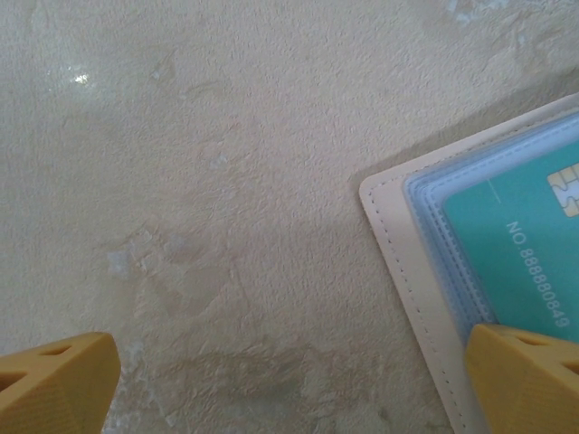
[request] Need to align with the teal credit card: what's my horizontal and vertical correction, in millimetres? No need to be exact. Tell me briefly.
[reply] 58 mm to the right and 30 mm up, then it's aligned.
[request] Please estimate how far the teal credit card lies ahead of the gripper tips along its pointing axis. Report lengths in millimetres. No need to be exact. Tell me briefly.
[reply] 12 mm.
